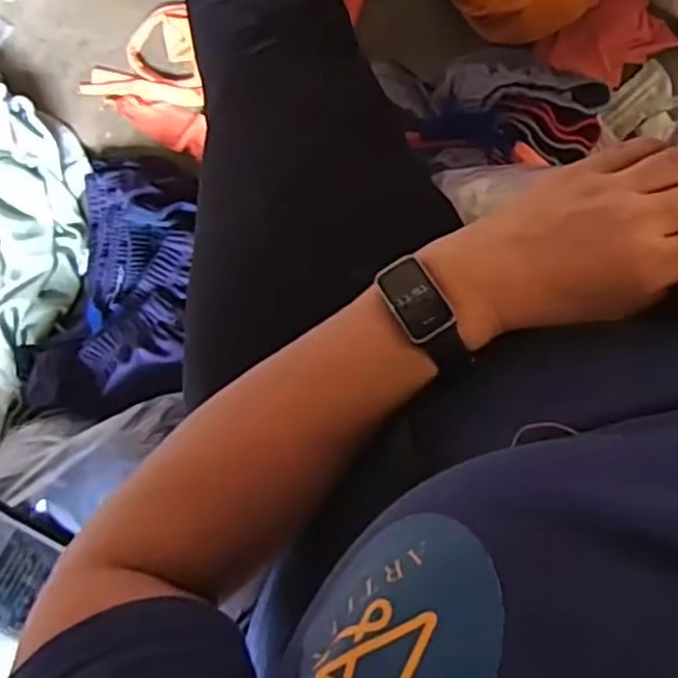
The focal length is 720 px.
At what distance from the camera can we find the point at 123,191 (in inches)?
26.87

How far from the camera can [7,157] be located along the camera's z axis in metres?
0.735

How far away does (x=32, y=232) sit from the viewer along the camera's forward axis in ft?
2.454

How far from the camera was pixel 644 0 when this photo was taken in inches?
24.18

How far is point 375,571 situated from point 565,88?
1.755 ft

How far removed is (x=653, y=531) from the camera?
0.179 metres

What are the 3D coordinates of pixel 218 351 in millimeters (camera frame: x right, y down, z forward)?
(-78, 4, 493)

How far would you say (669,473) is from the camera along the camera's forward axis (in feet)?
0.641

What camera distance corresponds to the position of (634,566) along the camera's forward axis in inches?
6.83

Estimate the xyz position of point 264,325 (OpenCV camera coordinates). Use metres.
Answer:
(-0.049, -0.014, 0.508)

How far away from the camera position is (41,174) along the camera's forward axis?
0.735 metres

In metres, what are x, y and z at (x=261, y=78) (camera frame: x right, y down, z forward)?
(-0.055, -0.195, 0.512)

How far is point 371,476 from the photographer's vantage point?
1.132ft

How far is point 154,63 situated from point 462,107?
1.110 feet

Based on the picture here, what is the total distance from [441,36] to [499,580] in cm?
59.7
